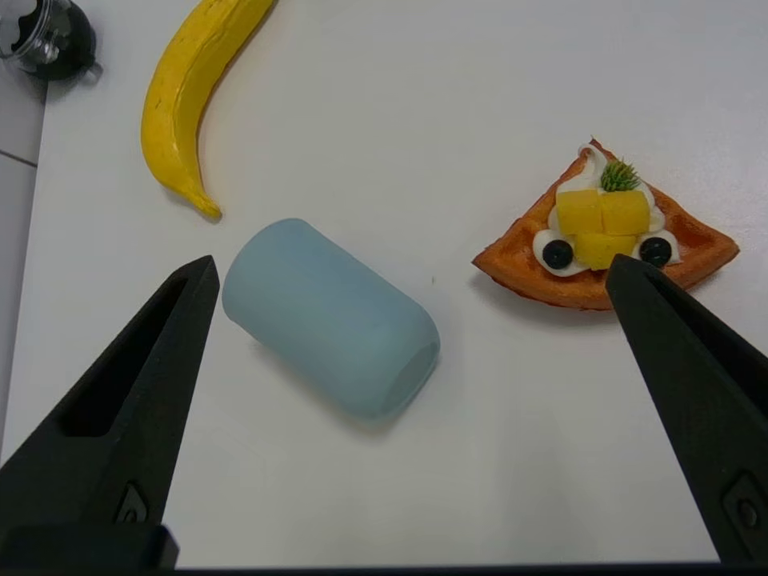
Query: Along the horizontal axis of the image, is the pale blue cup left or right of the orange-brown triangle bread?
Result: left
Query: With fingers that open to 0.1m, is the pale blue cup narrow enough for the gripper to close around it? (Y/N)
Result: Y
